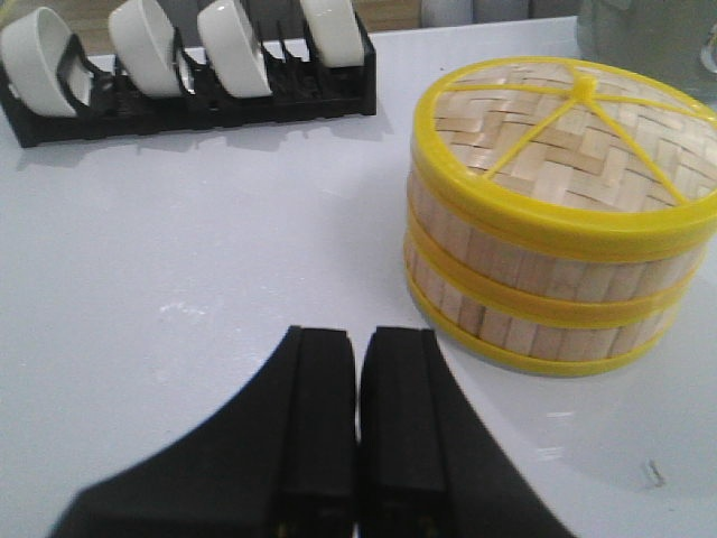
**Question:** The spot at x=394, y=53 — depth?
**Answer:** 78.6 cm

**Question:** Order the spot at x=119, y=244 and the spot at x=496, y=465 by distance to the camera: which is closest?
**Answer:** the spot at x=496, y=465

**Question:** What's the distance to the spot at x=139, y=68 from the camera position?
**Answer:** 59.7 cm

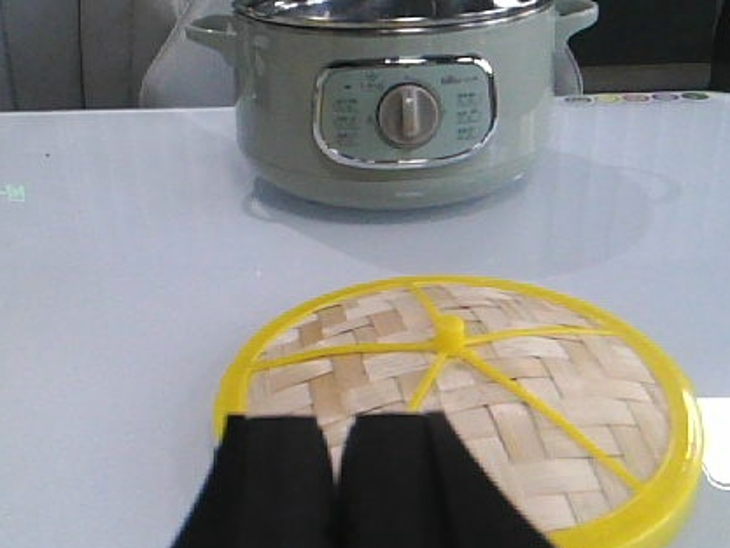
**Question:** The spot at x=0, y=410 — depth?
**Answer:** 42.9 cm

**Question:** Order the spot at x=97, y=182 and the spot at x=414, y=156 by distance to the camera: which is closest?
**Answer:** the spot at x=414, y=156

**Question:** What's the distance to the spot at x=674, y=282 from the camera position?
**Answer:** 53.1 cm

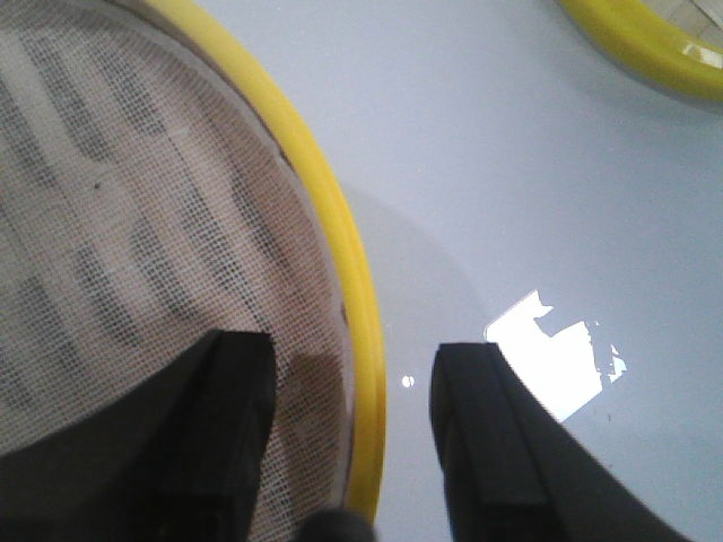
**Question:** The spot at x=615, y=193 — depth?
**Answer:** 25.7 cm

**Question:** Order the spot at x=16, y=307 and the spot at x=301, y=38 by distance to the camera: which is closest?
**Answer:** the spot at x=16, y=307

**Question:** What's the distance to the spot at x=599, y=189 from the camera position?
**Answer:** 25.7 cm

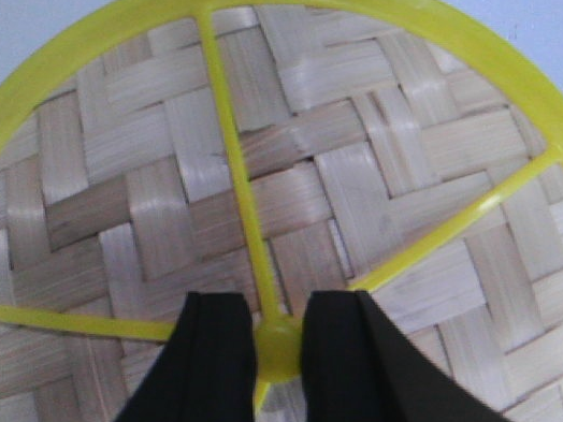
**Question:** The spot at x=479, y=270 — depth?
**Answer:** 13.9 cm

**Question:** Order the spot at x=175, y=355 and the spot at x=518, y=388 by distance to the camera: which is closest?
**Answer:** the spot at x=175, y=355

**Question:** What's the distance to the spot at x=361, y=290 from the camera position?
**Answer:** 11.4 cm

